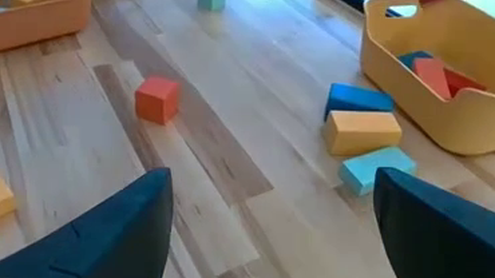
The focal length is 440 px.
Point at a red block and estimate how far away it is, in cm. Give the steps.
Position in the image: (427, 64)
Opposite edges: (418, 58), (448, 88)
Size in pixels = √((448 − 418)² + (88 − 58)²) = 42 px
Physical size ≈ 4.7 cm
Distance from the camera = focal length × physical size / size in pixels = 440 × 4.7 / 42 = 49.2 cm
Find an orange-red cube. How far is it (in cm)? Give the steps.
Position in the image: (157, 95)
Opposite edges: (157, 76), (157, 122)
Size in pixels = 122 − 76 = 46 px
Physical size ≈ 4.2 cm
Distance from the camera = focal length × physical size / size in pixels = 440 × 4.2 / 46 = 40.2 cm
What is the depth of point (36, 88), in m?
0.426
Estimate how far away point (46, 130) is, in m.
0.380
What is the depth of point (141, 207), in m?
0.082
